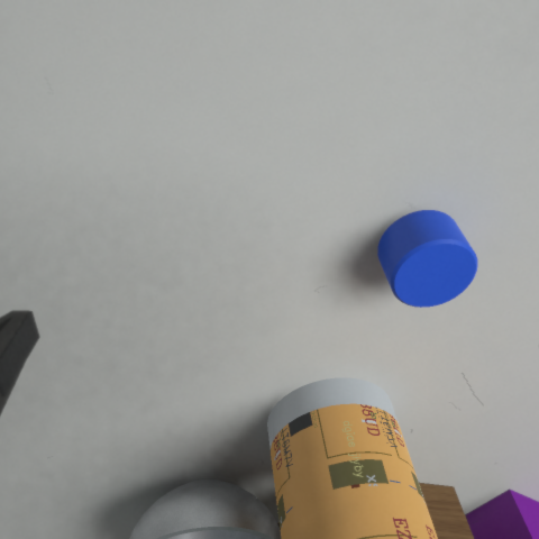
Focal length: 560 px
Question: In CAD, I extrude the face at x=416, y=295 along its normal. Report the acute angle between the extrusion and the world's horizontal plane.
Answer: approximately 90°

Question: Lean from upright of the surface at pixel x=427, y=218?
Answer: approximately 0°

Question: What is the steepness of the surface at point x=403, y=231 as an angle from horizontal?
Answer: approximately 90°

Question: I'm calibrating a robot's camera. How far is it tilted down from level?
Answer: approximately 50°

